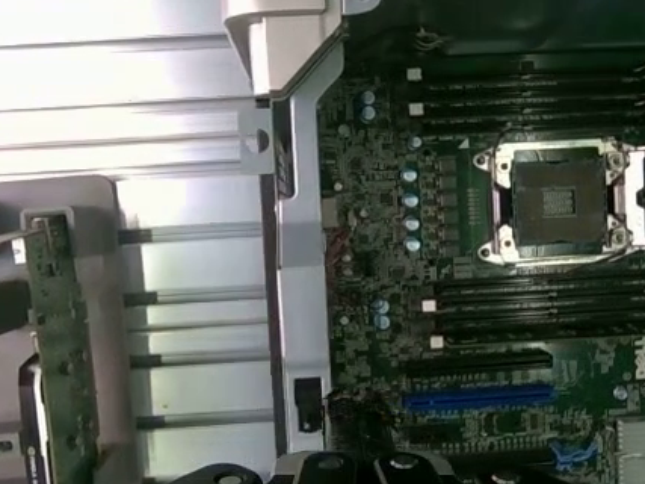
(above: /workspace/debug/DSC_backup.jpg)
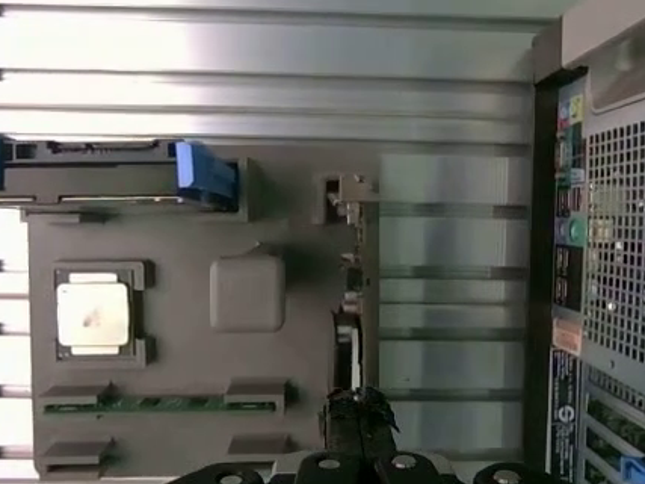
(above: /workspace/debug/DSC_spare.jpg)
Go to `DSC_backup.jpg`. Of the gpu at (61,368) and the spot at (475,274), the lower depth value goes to the gpu at (61,368).
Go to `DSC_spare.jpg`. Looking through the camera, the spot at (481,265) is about 15.0 inches away.
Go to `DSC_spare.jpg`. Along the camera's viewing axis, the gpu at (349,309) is 12.2 inches out.
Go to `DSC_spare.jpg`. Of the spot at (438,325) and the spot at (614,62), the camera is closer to the spot at (614,62).
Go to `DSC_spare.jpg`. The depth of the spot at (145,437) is 14.7 inches.
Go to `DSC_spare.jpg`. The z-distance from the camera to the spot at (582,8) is 11.8 inches.
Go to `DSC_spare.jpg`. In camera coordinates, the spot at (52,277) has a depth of 14.5 inches.
